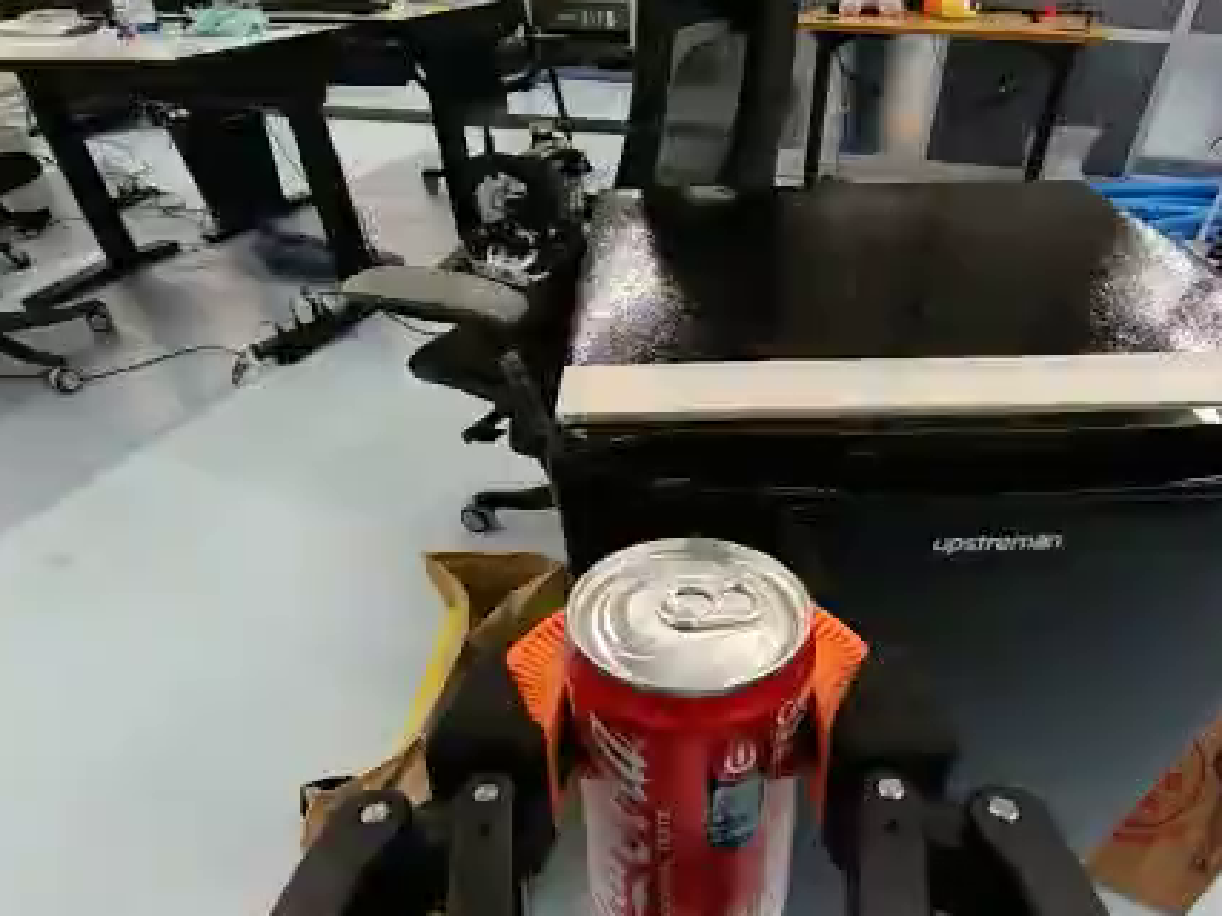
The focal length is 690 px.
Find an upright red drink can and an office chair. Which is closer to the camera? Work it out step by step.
Upright red drink can: pixel (688, 797), depth ≈ 15.1 cm
Office chair: pixel (716, 67), depth ≈ 75.9 cm
Compare the depths: 15.1 < 75.9
Answer: upright red drink can
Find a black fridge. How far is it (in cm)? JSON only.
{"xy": [1014, 625], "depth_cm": 41.8}
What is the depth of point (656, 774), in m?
0.148
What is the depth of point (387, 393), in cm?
188.7
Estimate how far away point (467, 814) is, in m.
0.121
